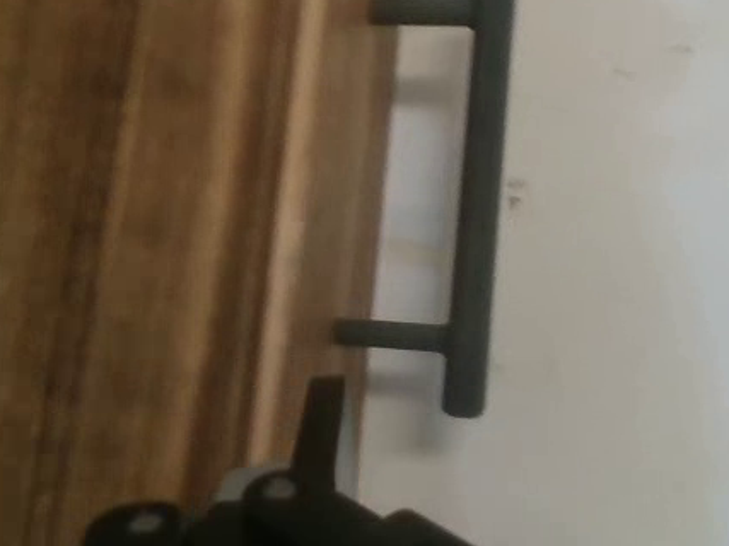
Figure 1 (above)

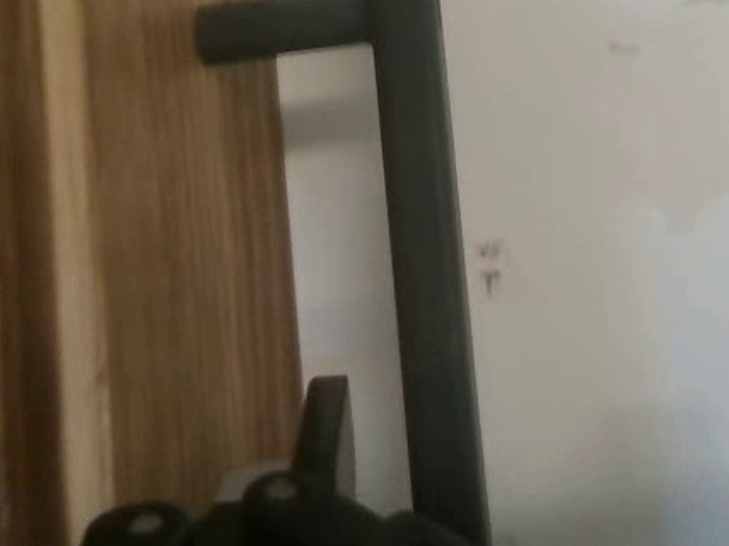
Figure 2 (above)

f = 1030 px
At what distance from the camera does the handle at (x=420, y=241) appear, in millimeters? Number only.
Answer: 229
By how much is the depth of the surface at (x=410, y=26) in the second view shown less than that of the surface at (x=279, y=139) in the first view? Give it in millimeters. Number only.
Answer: 94
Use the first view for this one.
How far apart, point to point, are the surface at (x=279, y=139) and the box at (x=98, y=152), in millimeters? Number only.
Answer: 61
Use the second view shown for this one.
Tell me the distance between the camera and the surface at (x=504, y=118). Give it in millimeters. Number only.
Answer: 288
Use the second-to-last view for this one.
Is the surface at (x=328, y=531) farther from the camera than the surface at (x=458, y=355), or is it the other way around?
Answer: surface at (x=458, y=355)
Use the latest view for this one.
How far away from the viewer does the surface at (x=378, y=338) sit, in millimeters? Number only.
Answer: 296
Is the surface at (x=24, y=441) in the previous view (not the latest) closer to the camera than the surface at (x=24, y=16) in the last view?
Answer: no
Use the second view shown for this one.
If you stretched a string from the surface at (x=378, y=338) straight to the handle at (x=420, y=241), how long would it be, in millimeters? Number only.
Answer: 73
